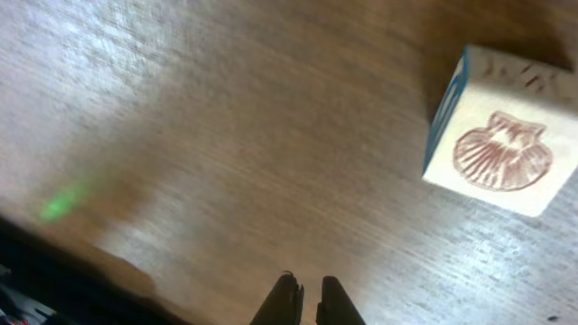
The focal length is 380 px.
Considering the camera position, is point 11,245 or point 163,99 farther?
point 11,245

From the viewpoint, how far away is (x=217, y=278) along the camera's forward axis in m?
0.21

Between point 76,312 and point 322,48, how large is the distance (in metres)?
0.24

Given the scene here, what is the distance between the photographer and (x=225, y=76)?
0.459ft

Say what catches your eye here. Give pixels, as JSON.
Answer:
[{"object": "block", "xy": [514, 147]}]

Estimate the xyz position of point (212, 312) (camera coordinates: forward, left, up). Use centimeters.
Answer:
(23.0, 4.5, -9.0)

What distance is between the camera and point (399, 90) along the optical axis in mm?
118

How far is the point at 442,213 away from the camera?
136 mm

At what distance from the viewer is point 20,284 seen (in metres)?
0.25

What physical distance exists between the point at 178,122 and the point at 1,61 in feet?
0.32

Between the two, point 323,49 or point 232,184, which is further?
point 232,184

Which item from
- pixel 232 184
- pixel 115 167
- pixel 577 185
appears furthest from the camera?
pixel 115 167

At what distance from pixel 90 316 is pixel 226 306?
98 millimetres

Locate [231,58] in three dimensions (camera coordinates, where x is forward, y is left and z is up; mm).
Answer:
(135, 20, 37)

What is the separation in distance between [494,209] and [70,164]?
202 millimetres

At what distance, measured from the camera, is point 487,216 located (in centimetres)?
13.0

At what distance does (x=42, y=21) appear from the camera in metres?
0.16

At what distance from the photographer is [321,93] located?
129 mm
